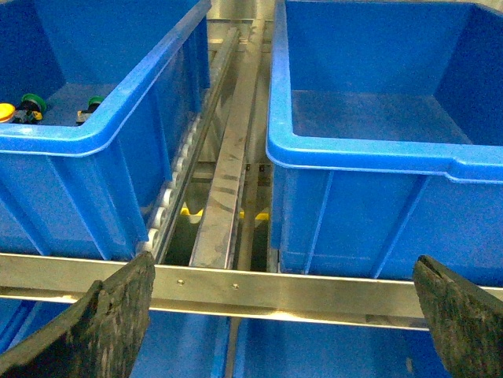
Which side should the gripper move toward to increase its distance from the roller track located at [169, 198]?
right
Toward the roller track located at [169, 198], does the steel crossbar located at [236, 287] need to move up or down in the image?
up
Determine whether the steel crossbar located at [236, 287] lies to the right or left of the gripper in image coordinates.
left
